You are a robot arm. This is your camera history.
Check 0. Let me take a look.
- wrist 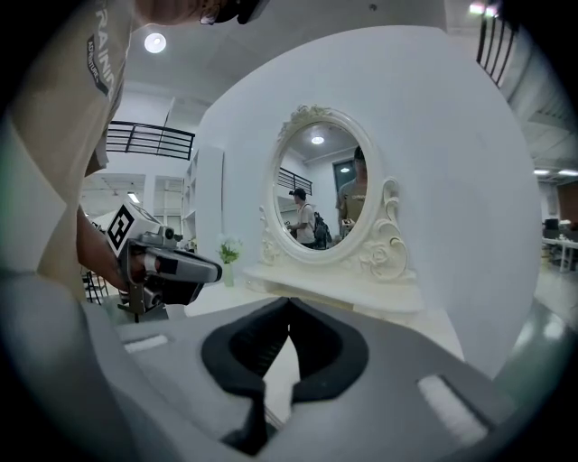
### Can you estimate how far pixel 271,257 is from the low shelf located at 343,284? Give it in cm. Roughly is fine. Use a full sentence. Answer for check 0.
A straight line from the low shelf located at 343,284 to pixel 271,257 would be 39 centimetres long.

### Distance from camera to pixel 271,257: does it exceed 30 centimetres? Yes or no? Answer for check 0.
yes

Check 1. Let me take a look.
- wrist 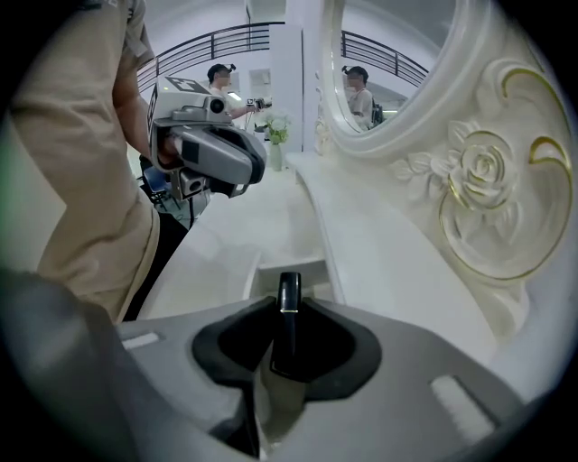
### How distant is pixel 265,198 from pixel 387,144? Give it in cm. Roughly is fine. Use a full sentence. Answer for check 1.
From pixel 387,144 to pixel 265,198 it is 34 centimetres.

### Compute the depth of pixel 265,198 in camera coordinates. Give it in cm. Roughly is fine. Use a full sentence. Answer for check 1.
The distance between the lens and pixel 265,198 is 42 centimetres.

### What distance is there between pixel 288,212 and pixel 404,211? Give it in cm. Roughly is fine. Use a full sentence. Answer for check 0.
From pixel 288,212 to pixel 404,211 it is 48 centimetres.

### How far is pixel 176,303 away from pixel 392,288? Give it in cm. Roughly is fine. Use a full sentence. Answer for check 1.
A string stretched from pixel 176,303 to pixel 392,288 would measure 28 centimetres.

